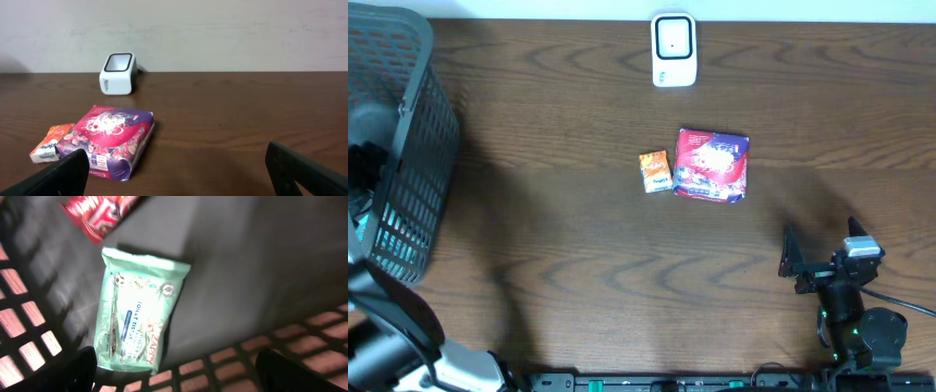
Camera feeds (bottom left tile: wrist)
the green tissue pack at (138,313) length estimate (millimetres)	122
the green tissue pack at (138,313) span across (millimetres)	74
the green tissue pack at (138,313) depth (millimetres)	178
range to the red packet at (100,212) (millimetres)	160
